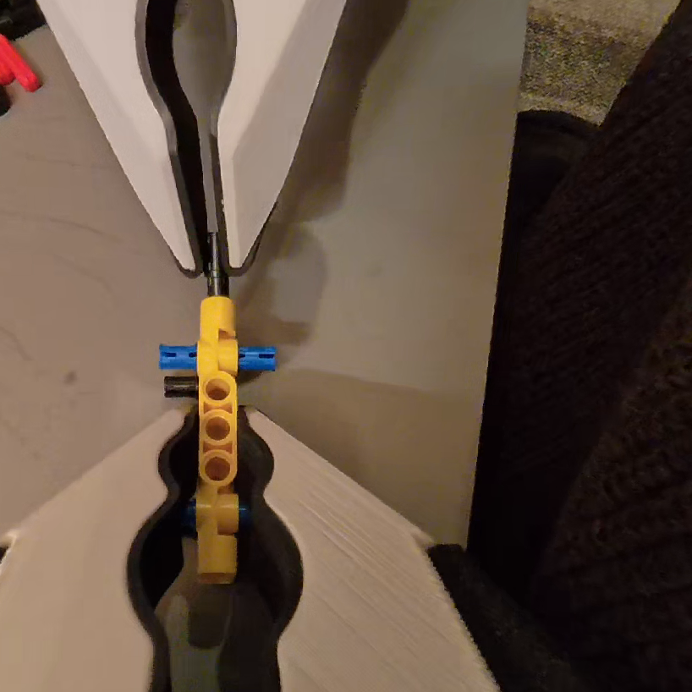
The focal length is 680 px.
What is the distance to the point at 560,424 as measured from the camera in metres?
0.160

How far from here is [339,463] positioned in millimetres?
157

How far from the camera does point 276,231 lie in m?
0.179

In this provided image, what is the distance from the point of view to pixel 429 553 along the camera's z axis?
3.70 inches

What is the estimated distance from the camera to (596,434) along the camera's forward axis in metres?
0.147

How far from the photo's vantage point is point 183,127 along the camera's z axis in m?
0.130

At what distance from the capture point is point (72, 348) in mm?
153

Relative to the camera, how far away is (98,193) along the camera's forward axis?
6.76 inches
